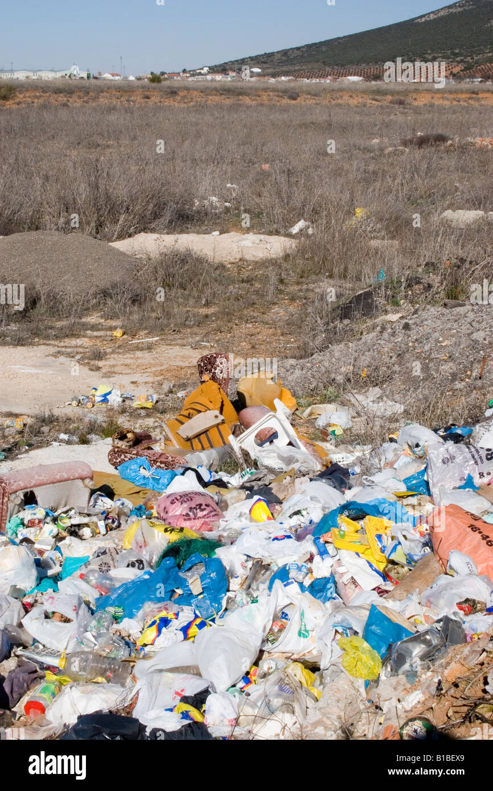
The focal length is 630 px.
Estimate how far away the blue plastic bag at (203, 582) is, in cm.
315.8
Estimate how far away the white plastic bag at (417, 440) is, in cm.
469.9
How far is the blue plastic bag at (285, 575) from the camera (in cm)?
317.0
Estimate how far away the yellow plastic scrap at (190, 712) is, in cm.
245.1
